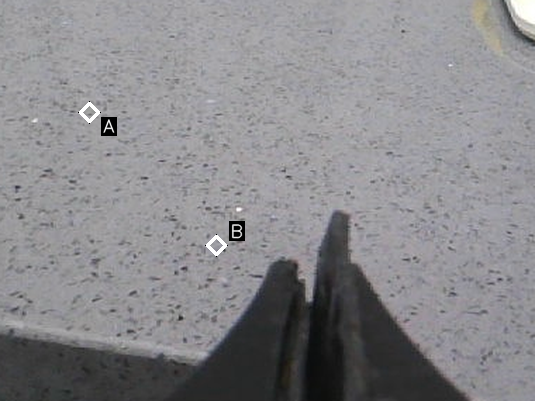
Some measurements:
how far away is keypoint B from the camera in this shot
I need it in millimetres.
229 millimeters
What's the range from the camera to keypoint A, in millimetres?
296 millimeters
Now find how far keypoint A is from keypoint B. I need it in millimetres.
103 millimeters
